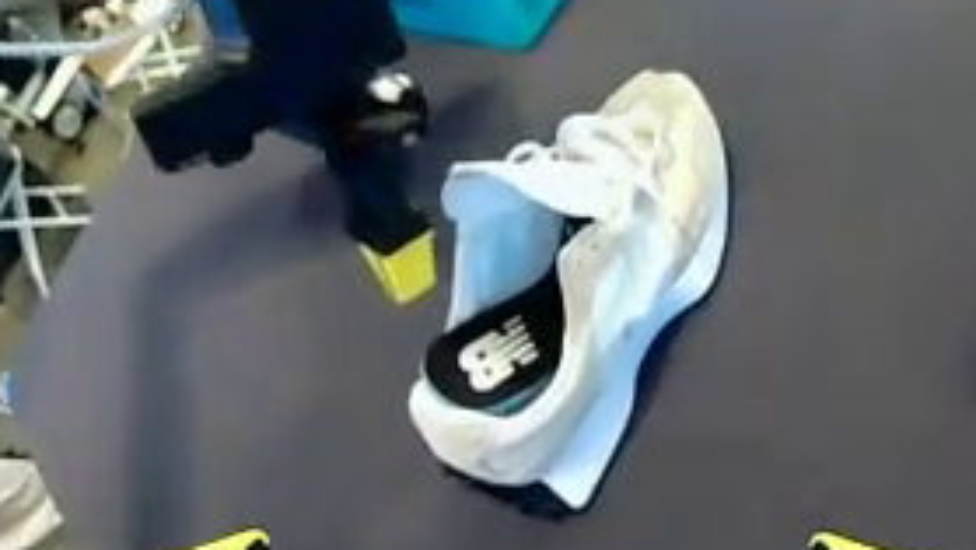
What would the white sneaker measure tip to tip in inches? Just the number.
8.7
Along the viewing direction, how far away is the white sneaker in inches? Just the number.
14.7
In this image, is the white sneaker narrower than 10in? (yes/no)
Yes.
